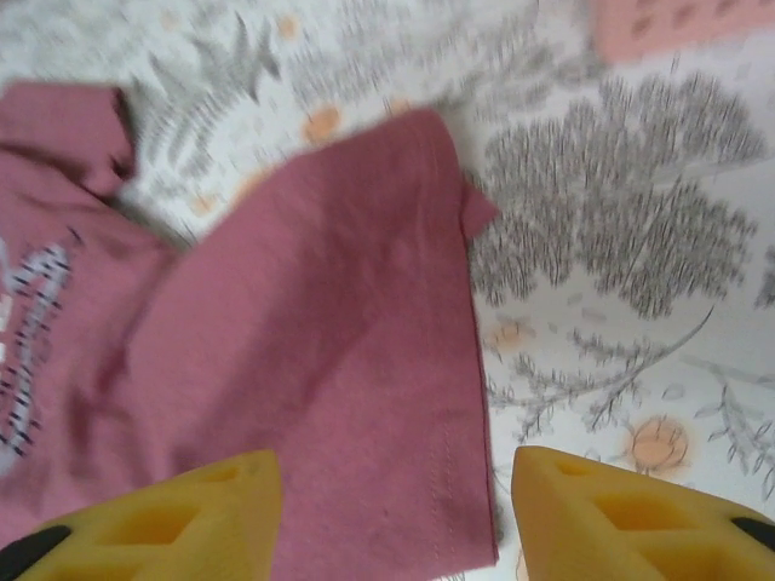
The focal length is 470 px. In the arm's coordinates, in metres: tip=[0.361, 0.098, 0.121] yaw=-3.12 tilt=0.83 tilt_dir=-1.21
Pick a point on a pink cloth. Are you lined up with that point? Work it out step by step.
Pink cloth: at (356, 412)
Spot straight below the gripper: (486, 459)
Offset right in the image: about -0.055 m
Offset up in the image: about 0.020 m
Image right, in the arm's axes = (cos(yaw), sin(yaw)) = (cos(-3.12), sin(-3.12)) = (-1.000, -0.022)
Image up, in the arm's axes = (-sin(yaw), cos(yaw)) = (0.022, -1.000)
Move = offset right * image right + offset up * image up = -0.055 * (-1.000, -0.022) + 0.020 * (0.022, -1.000) = (0.055, -0.019) m
New position = tip + move = (0.361, 0.098) + (0.055, -0.019) = (0.416, 0.079) m
Length of the move = sqrt(0.055^2 + (-0.019)^2) = 0.058 m
Lined up (within 0.02 m)? 0.058 >= 0.02, so no
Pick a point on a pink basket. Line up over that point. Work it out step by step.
Pink basket: at (633, 29)
Spot straight below the gripper: (486, 459)
Offset right in the image: about 0.079 m
Offset up in the image: about 0.163 m
Image right, in the arm's axes = (cos(yaw), sin(yaw)) = (cos(-3.12), sin(-3.12)) = (-1.000, -0.022)
Image up, in the arm's axes = (-sin(yaw), cos(yaw)) = (0.022, -1.000)
Move = offset right * image right + offset up * image up = 0.079 * (-1.000, -0.022) + 0.163 * (0.022, -1.000) = (-0.075, -0.165) m
New position = tip + move = (0.361, 0.098) + (-0.075, -0.165) = (0.286, -0.067) m
Length of the move = sqrt((-0.075)^2 + (-0.165)^2) = 0.181 m
Already lined up (within 0.02 m)? 0.181 >= 0.02, so no
